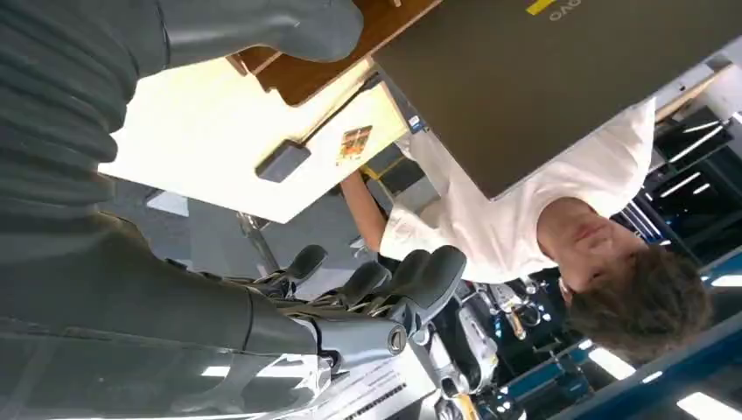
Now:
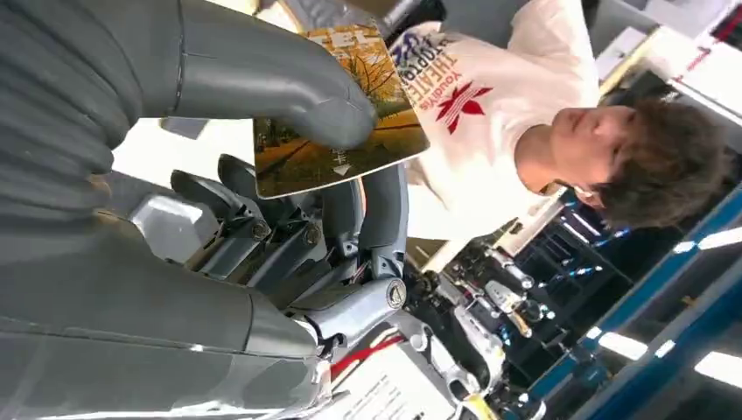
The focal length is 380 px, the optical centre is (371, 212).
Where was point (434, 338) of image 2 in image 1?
[436, 335]
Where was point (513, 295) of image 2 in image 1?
[515, 297]
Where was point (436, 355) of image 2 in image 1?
[435, 353]
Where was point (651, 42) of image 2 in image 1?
[717, 80]
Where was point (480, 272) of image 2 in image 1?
hidden
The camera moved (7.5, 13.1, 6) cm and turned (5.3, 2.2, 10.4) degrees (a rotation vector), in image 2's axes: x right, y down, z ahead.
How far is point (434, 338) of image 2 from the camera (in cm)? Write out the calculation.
Match in image 1: (436, 335)
Lens distortion: small
With the camera's turn undone = (436, 335) rotated by (-5.3, -2.2, -10.4) degrees = (448, 361)
Shift in y = 361 - 338 = 23 px
Pixels from centre = 361 - 212 = 149 px
Depth = (focal length × move down - pixels from centre × move ahead) / shift = (380 × 13.1 - 149 × 6) / 23 = (4978 - 894) / 23 = 4084 / 23 = 177.6 cm
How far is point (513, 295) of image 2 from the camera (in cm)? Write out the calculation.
Match in image 1: (515, 297)
Lens distortion: small
With the camera's turn undone = (515, 297) rotated by (-5.3, -2.2, -10.4) degrees = (518, 306)
Shift in y = 306 - 295 = 11 px
Pixels from centre = 306 - 212 = 94 px
Depth = (focal length × move down - pixels from centre × move ahead) / shift = (380 × 13.1 - 94 × 6) / 11 = (4978 - 564) / 11 = 4414 / 11 = 401.3 cm
